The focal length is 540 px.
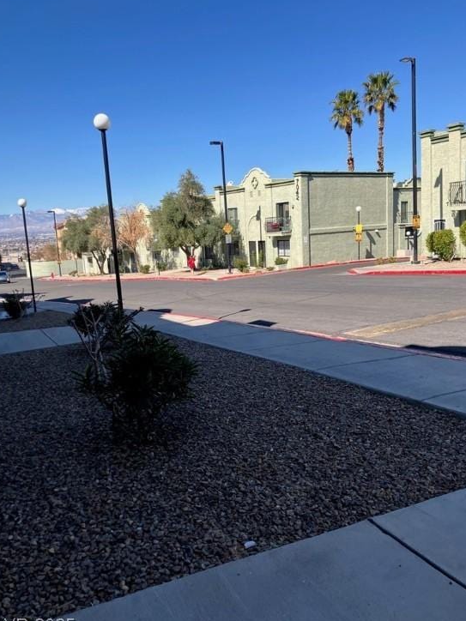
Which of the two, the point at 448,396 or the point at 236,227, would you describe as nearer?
the point at 448,396

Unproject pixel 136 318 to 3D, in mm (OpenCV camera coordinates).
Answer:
(-2695, 227, 14897)

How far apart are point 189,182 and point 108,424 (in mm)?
40278

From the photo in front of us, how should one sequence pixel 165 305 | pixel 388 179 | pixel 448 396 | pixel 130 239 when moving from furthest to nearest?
pixel 130 239 > pixel 388 179 > pixel 165 305 > pixel 448 396

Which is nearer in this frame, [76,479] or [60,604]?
[60,604]

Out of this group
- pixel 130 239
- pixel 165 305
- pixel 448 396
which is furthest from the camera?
pixel 130 239

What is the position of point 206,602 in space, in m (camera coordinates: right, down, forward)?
(-0.13, 1.43, 2.60)

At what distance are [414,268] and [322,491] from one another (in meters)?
24.6

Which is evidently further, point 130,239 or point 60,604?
point 130,239

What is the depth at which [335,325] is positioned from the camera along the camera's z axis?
11805 mm

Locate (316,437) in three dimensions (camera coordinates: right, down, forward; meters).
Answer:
(0.73, 1.12, 4.70)

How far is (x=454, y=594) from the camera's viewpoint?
260 cm

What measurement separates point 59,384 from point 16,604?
4442mm

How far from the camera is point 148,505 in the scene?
3567 mm

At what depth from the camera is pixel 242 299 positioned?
1957cm

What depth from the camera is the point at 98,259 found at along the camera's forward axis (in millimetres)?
64154

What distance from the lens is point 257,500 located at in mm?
3618

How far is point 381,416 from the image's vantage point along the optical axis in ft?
17.1

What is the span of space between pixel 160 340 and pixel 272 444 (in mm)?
1439

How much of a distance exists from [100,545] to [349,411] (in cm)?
300

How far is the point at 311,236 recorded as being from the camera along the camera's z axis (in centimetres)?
3965

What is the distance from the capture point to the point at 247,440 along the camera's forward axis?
467cm

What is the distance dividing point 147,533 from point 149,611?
0.71m
